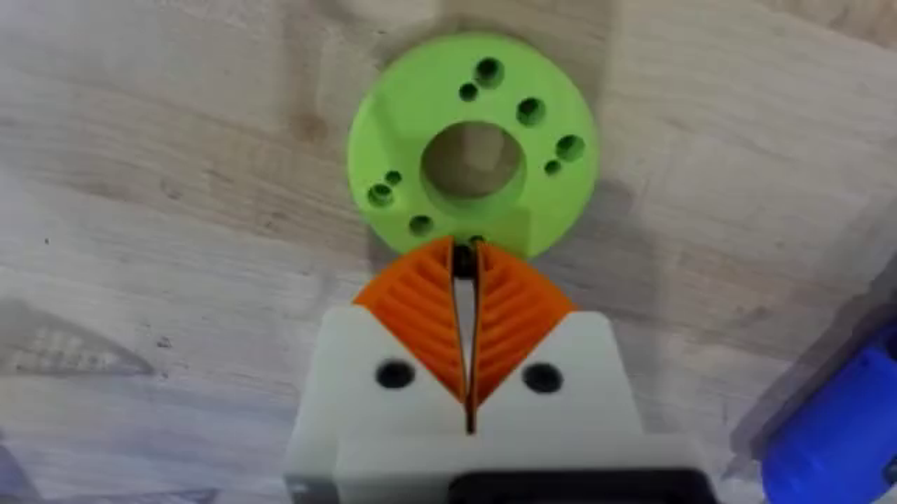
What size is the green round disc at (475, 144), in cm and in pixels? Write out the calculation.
Actual size ≈ 9.1 cm
Opposite edges: (350, 140), (596, 148)
Size in pixels = √((596 − 350)² + (148 − 140)²) = 246 px
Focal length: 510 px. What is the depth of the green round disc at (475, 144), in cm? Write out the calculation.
Depth = focal length × actual size / size in pixels = 510 × 9.1 / 246 = 18.9 cm
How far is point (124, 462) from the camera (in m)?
0.286
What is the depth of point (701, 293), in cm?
23.6
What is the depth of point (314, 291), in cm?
23.1
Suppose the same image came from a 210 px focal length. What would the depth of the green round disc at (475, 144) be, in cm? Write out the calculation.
Depth = focal length × actual size / size in pixels = 210 × 9.1 / 246 = 7.8 cm
